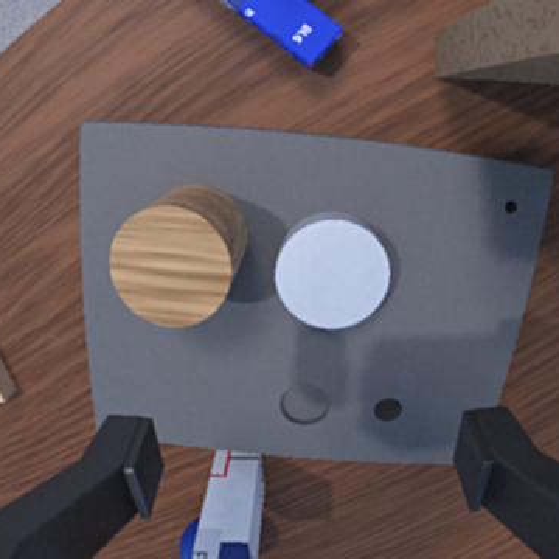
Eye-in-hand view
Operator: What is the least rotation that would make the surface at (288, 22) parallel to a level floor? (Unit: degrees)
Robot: 0 deg
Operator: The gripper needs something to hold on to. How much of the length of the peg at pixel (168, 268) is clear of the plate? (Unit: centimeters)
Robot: 4.3 centimeters
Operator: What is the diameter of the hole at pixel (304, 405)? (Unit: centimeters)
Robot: 2.2 centimeters
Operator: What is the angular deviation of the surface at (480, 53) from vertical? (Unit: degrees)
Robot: 0 deg
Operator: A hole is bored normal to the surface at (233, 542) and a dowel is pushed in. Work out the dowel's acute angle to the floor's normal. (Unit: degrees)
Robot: 90 deg
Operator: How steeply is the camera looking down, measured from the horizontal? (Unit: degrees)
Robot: 71 deg
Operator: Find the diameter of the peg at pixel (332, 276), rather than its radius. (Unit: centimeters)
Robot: 4.1 centimeters
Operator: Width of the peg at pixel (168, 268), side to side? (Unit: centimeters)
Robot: 3.9 centimeters
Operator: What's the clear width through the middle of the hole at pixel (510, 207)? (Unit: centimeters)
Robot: 0.5 centimeters
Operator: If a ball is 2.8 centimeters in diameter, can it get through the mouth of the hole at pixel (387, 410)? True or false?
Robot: false
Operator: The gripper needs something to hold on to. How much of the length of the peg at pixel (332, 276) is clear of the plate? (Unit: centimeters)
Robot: 1.5 centimeters
